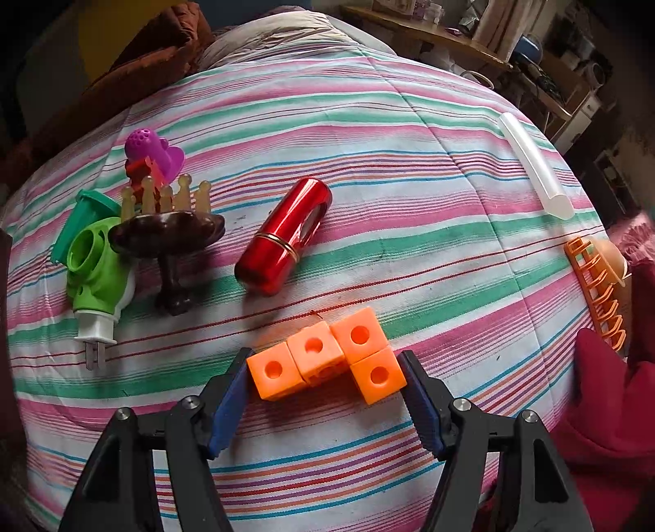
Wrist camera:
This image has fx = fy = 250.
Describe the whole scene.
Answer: A black two-fingered gripper reaches over a bed covered in a striped cloth, with joined orange cubes near its tips. A shiny red cylinder, a whitish tube, an orange hair clip and a group of small items including a dark brown stand are spread around. Dark red fabric lies at the right edge, and a cluttered room is visible behind the bed.
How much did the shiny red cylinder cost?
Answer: The photo can't tell.
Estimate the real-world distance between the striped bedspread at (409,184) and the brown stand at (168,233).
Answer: 15.7 cm.
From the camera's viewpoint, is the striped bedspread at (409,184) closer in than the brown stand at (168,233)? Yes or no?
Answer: No.
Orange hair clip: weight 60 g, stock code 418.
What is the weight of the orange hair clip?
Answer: The orange hair clip weighs 60 g.
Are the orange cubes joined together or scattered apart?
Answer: The orange cubes are joined together in a group.
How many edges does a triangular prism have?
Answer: A triangular prism has nine edges.
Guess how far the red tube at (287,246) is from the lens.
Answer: 11.9 cm.
